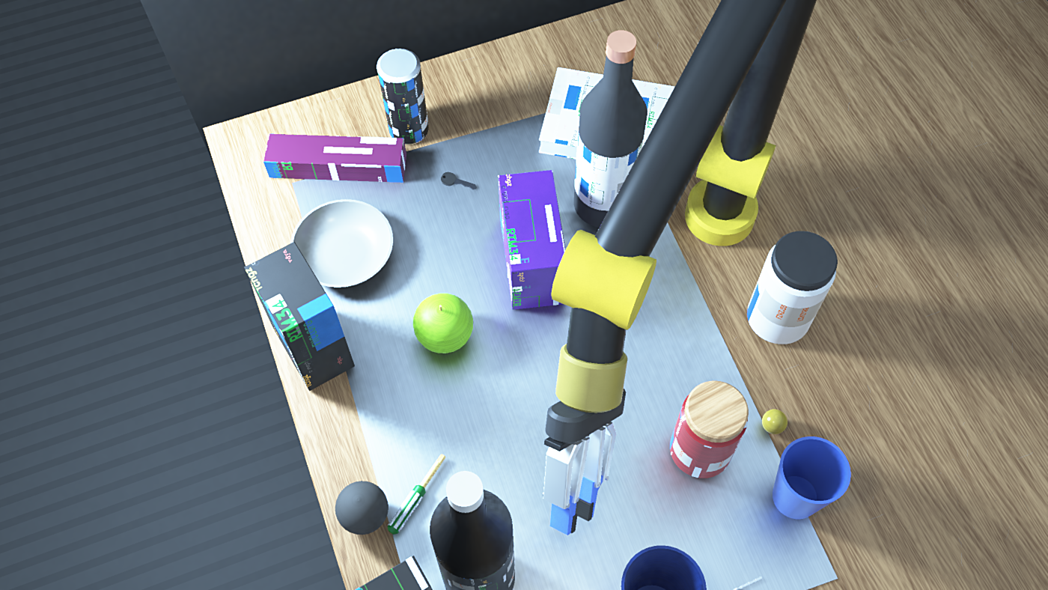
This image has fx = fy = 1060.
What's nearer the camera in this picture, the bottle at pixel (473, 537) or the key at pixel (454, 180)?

bottle

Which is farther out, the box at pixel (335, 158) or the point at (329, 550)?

point at (329, 550)

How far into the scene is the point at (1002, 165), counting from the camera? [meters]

1.38

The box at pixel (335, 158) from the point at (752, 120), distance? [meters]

0.52

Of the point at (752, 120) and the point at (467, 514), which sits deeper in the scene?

point at (752, 120)

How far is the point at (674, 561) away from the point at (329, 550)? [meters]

0.96

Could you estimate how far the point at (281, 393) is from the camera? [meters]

2.00

